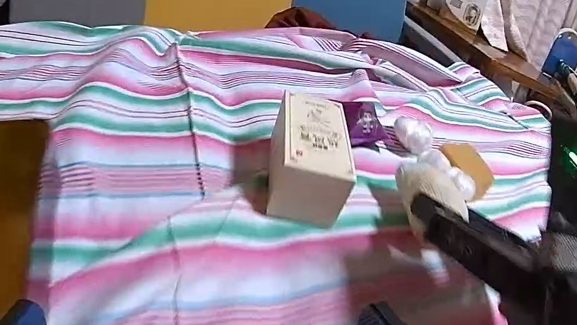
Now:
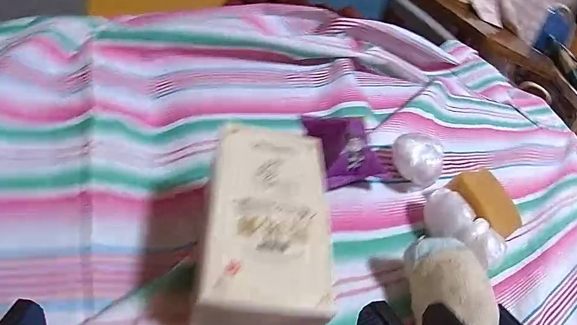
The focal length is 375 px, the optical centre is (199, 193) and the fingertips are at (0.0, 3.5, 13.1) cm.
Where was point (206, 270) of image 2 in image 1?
[285, 153]
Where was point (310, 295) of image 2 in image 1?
[342, 169]
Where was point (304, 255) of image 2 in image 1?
[337, 152]
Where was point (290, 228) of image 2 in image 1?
[329, 140]
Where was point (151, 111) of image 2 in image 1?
[226, 96]
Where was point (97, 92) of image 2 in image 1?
[188, 78]
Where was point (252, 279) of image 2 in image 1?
[310, 158]
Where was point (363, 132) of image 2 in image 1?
[374, 112]
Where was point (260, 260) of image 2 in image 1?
[313, 151]
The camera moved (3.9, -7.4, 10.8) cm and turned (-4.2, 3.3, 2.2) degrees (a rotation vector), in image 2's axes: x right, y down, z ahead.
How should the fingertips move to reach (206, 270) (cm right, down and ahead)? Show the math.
Same point in image 1: (285, 153)
Lens distortion: small
Without the rotation = (285, 153) rotated by (4.2, -3.3, -2.2) degrees = (261, 123)
Parallax in y = 123 - 270 = -147 px
Pixels from centre = 123 - 193 = -70 px
Depth = (focal length × move down - pixels from centre × move ahead) / parallax = (375 × (-7.4) - (-70) × 10.8) / (-147) = (-2775 - (-756)) / (-147) = -2019 / (-147) = 13.7 cm
Right of the camera = (x - centre x) × depth / focal length = (206 - 199) × 13.7 / 375 = 0.3 cm
Down from the camera = (y - centre y) × depth / focal length = (270 - 193) × 13.7 / 375 = 2.8 cm
Offset = (right, down, depth) - fingertips = (0.3, 2.8, 13.7) - (0.0, 3.5, 13.1) = (0.3, -0.7, 0.6) cm
If I closed now, would that point be between the fingertips? maybe
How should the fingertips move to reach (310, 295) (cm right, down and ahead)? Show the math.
Same point in image 1: (342, 169)
Lens distortion: small
Without the rotation = (342, 169) rotated by (4.2, -3.3, -2.2) degrees = (317, 137)
Parallax in y = 137 - 295 = -158 px
Pixels from centre = 137 - 193 = -56 px
Depth = (focal length × move down - pixels from centre × move ahead) / parallax = (375 × (-7.4) - (-56) × 10.8) / (-158) = (-2775 - (-604.8)) / (-158) = -2170.2 / (-158) = 13.7 cm
Right of the camera ≈ 4.3 cm
Down from the camera ≈ 4.0 cm
Offset = (right, down, depth) - fingertips = (4.3, 4.0, 13.7) - (0.0, 3.5, 13.1) = (4.3, 0.5, 0.6) cm
If I closed now, would that point be between the fingertips? maybe
